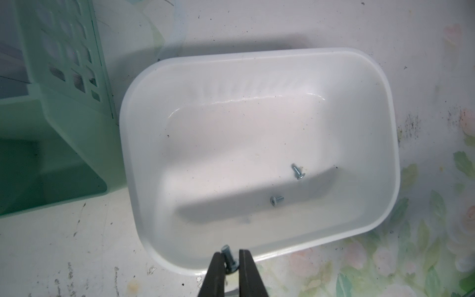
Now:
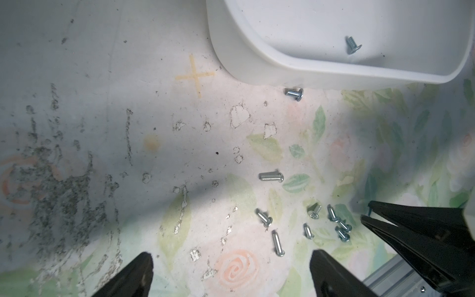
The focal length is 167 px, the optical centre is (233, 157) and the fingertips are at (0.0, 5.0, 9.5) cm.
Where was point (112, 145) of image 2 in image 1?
[106, 293]
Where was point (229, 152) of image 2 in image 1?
[193, 282]
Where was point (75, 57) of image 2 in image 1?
[81, 242]
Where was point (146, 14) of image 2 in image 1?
[124, 201]
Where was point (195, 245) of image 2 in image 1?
out of view
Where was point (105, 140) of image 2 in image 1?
[101, 291]
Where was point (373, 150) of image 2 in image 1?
[340, 250]
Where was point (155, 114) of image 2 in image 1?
[134, 266]
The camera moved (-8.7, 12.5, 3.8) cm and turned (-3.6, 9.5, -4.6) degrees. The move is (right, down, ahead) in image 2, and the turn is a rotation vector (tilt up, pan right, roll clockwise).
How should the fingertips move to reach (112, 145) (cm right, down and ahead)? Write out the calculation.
Match in image 1: (106, 293)
Lens distortion: small, but non-square pixels can throw off triangulation
Depth by eye ≈ 12.6 cm
Right of the camera = (x - centre x) * depth / focal length = (112 - 233) * 12.6 / 167 = -9.1 cm
Down from the camera = (y - centre y) * depth / focal length = (145 - 157) * 12.6 / 167 = -0.9 cm
Offset = (right, down, depth) - fingertips = (-9.1, -0.9, 12.6) - (0.0, 5.0, 9.5) = (-9.1, -5.9, 3.1) cm
Is that point where the fingertips would close? no
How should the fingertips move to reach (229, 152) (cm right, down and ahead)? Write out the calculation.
Match in image 1: (193, 282)
Lens distortion: small, but non-square pixels can throw off triangulation
Depth by eye ≈ 15.7 cm
Right of the camera = (x - centre x) * depth / focal length = (229 - 233) * 15.7 / 167 = -0.4 cm
Down from the camera = (y - centre y) * depth / focal length = (152 - 157) * 15.7 / 167 = -0.5 cm
Offset = (right, down, depth) - fingertips = (-0.4, -0.5, 15.7) - (0.0, 5.0, 9.5) = (-0.4, -5.5, 6.2) cm
Is that point where the fingertips would close? no
